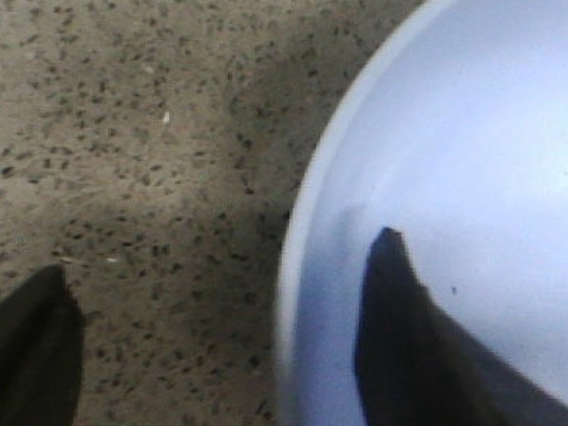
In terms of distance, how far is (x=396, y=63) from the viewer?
0.11 meters

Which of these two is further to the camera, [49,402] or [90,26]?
[90,26]

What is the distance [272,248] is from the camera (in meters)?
0.16

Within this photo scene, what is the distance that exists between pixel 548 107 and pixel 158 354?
0.10 meters

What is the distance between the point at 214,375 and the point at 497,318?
0.209 feet

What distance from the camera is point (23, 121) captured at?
0.493 feet

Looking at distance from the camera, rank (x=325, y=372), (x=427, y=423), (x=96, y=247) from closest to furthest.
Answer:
(x=427, y=423) < (x=325, y=372) < (x=96, y=247)

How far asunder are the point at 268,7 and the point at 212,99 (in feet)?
0.08

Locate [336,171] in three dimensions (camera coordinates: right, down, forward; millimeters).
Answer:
(8, -7, 111)

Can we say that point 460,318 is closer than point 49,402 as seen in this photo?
No

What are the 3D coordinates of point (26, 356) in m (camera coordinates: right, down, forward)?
(-0.034, 0.019, 0.092)

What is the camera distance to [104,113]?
153 millimetres

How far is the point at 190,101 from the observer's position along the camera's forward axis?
15.6 centimetres

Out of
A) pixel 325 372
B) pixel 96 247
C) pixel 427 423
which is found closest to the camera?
pixel 427 423

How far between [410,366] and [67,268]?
8.1cm

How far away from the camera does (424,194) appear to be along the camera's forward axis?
0.15 meters

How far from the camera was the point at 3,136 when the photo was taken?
149 millimetres

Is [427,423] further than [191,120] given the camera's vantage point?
No

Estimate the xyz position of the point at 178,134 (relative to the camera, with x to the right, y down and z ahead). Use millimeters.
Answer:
(-24, -18, 155)

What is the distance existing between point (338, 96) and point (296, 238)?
68 mm

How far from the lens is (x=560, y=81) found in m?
0.15

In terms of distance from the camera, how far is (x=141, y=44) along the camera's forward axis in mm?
155
